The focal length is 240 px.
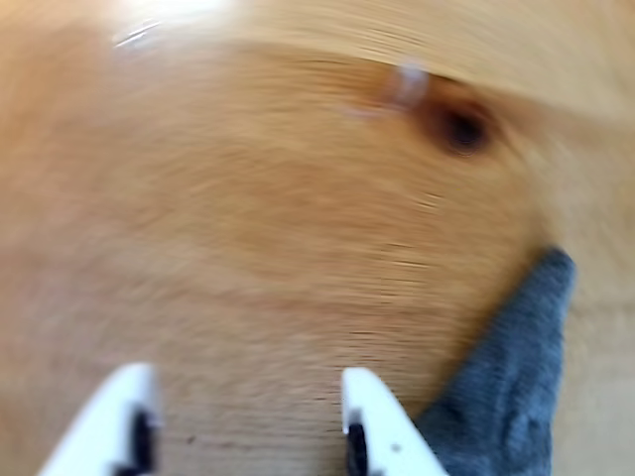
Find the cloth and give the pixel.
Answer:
(506,398)

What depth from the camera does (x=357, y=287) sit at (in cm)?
12.6

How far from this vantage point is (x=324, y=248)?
12.5cm

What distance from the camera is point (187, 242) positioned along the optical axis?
0.122 meters

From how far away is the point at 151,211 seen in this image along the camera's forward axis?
0.121 metres

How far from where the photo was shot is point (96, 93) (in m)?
0.119

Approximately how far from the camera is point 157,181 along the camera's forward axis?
0.121 metres

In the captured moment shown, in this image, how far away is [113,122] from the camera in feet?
0.393
